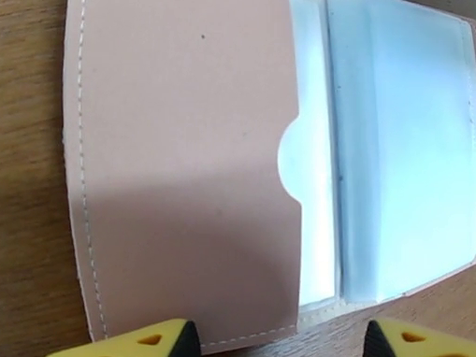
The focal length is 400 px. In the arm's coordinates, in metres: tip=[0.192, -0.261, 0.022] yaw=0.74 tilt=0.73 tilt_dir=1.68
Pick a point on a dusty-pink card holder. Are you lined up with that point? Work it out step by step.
Dusty-pink card holder: pixel (183, 152)
Where the gripper would land if it went straight down: (277, 318)
Error right in the image ~ -0.026 m
Error up in the image ~ 0.044 m
Image right, in the arm's axes = (cos(yaw), sin(yaw)) = (cos(0.74), sin(0.74)) = (0.738, 0.674)
Image up, in the arm's axes = (-sin(yaw), cos(yaw)) = (-0.674, 0.738)
Move = error right * image right + error up * image up = -0.026 * (0.738, 0.674) + 0.044 * (-0.674, 0.738) = (-0.049, 0.015) m
Target = tip + move = (0.192, -0.261) + (-0.049, 0.015) = (0.143, -0.246) m
Length of the move = sqrt((-0.049)**2 + 0.015**2) = 0.051 m
Lined up (within 0.02 m)? 0.051 >= 0.02, so no
